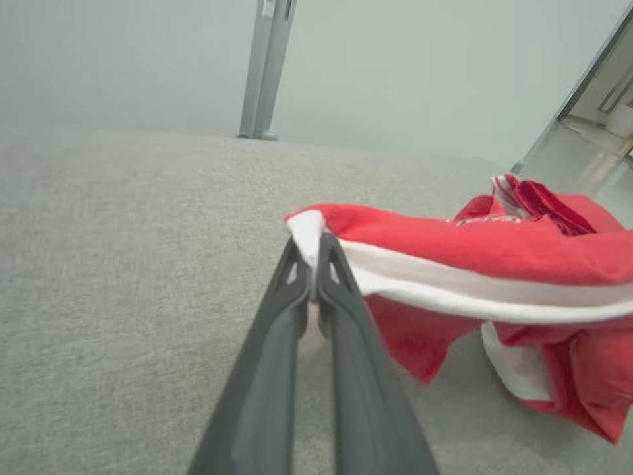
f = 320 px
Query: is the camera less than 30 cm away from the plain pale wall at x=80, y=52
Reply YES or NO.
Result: NO.
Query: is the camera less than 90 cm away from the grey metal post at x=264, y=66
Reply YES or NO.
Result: YES.
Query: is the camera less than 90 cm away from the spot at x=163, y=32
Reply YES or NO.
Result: YES.
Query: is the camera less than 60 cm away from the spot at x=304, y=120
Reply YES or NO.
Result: NO.
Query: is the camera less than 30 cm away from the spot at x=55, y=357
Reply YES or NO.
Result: YES.
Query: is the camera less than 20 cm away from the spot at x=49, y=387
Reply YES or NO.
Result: YES.
